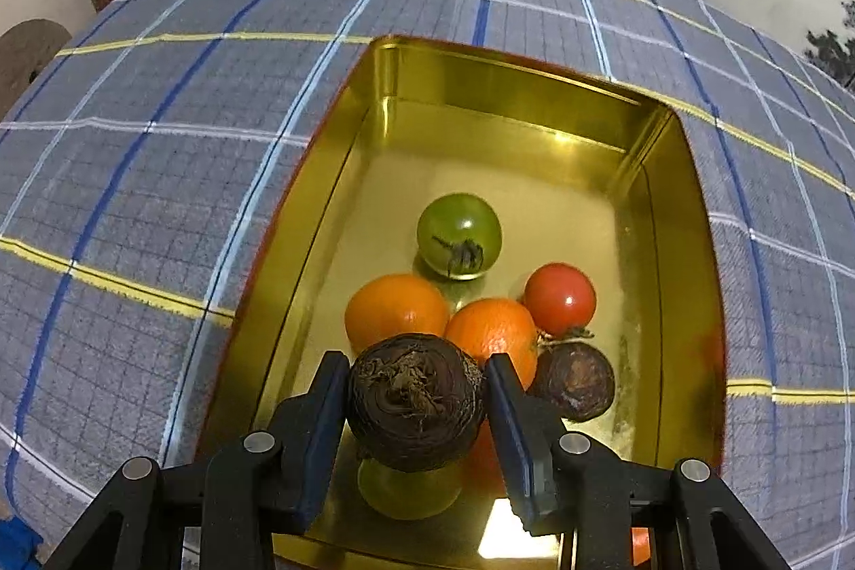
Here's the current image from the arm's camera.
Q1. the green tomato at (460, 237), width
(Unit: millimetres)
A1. roughly 35 millimetres

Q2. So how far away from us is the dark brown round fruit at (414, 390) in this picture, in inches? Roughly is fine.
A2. roughly 4 inches

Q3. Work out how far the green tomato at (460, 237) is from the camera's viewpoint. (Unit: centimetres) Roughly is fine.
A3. roughly 16 centimetres

